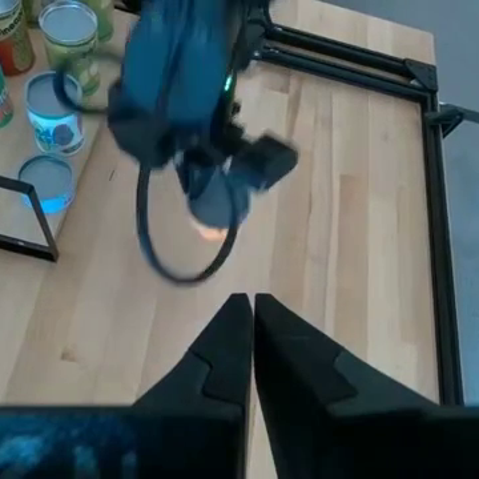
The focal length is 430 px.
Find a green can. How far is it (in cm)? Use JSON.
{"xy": [67, 19], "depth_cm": 51.3}
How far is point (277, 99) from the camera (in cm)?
71.0
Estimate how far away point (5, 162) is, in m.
0.532
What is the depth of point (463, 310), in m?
1.585
